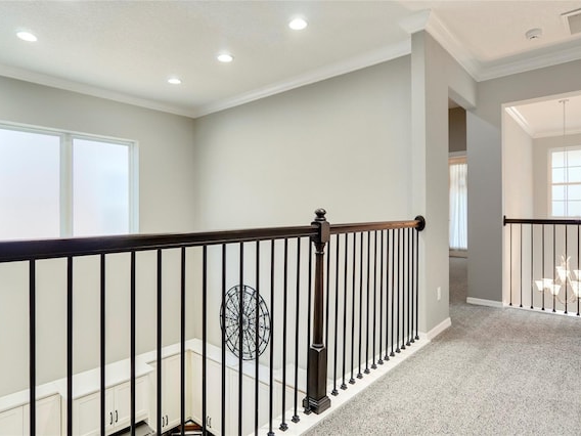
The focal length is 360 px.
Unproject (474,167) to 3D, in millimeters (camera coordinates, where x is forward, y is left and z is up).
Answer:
(4291, -2140, 592)

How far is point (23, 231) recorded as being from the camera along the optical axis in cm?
411

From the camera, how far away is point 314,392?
189 cm

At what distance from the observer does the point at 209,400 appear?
5.25 meters

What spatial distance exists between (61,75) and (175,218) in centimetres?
233

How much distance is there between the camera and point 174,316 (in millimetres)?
5475

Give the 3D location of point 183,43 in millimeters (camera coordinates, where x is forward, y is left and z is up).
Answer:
(3325, 981, 1599)

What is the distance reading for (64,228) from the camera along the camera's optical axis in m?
4.44

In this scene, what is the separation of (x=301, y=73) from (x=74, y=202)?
3.19 m

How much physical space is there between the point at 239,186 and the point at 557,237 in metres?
5.93

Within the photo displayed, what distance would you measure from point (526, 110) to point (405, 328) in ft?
13.9

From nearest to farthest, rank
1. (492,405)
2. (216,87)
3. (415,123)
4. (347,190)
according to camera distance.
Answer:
(492,405), (415,123), (347,190), (216,87)

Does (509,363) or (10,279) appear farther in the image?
(10,279)

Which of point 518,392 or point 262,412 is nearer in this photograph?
point 518,392

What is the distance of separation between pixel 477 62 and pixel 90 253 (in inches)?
159

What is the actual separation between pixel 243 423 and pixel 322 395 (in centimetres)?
354

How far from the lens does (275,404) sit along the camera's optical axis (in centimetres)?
456

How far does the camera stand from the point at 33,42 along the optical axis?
3.27 metres

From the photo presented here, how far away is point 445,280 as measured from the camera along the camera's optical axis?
337 cm

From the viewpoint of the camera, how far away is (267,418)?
4.52m

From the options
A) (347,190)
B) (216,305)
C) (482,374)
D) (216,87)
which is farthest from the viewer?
(216,305)

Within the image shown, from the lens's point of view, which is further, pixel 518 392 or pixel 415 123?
pixel 415 123

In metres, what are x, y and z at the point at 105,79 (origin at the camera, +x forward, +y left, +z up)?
(4.22, 2.16, 1.62)
